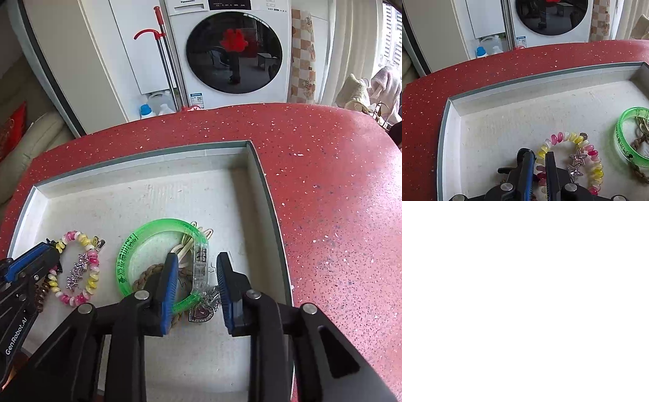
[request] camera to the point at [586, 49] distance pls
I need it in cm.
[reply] 29.0 cm
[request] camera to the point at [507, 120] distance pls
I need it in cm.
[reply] 18.3 cm
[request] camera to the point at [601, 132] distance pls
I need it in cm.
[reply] 15.5 cm
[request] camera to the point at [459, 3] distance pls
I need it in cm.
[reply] 66.6 cm
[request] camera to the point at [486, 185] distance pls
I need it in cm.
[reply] 13.3 cm
